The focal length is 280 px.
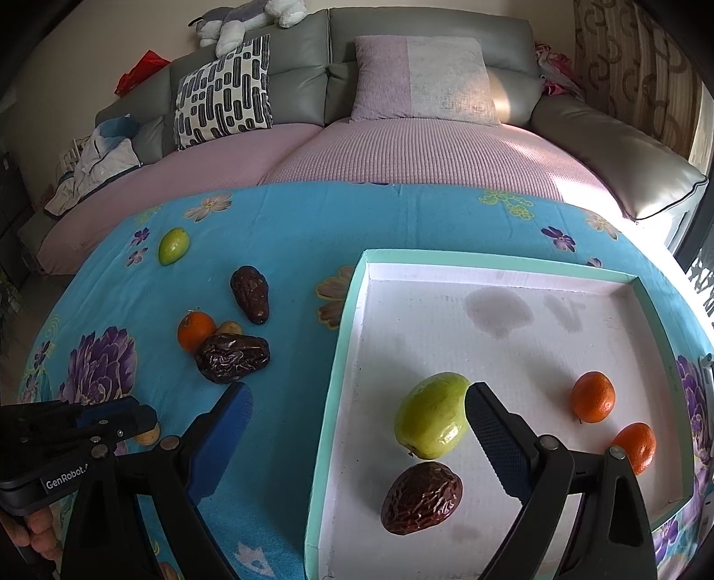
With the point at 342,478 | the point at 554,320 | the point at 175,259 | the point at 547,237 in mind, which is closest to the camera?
the point at 342,478

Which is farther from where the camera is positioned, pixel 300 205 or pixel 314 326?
pixel 300 205

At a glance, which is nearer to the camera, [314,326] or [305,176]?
[314,326]

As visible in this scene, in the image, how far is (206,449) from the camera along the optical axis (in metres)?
0.065

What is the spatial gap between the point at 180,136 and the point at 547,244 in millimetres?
1054

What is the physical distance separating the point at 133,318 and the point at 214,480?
0.880 ft

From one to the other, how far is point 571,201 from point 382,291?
40.9 centimetres

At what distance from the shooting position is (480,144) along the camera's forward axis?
1.471 ft

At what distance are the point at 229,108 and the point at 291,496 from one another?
0.965 m

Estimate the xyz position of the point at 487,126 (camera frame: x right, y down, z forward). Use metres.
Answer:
(0.337, -0.431, 0.569)

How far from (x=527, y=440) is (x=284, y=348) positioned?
0.174 meters

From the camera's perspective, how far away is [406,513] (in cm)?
9.7

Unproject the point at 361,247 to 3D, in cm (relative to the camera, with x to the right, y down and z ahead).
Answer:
(0.4, -4.2, 27.3)

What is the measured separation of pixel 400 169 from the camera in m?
0.406

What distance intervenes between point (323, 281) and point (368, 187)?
18.0cm

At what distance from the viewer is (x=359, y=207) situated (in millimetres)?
323

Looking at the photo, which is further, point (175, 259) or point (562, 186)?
point (562, 186)

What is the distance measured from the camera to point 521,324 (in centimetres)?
19.0

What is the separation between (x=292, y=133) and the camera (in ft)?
2.388

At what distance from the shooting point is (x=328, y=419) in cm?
13.4

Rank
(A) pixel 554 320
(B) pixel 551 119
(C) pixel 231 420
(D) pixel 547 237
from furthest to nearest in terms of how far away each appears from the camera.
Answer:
(B) pixel 551 119
(D) pixel 547 237
(A) pixel 554 320
(C) pixel 231 420

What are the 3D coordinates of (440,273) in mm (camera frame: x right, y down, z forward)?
(68, -14, 219)

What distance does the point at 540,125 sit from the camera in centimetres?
61.8
